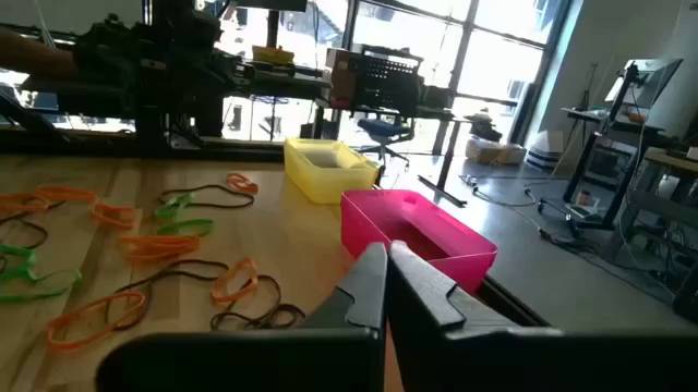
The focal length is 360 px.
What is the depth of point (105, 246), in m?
0.382
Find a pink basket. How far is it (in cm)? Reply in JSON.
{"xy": [386, 216], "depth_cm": 52.7}
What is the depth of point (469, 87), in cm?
435.8
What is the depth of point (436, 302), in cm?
6.8
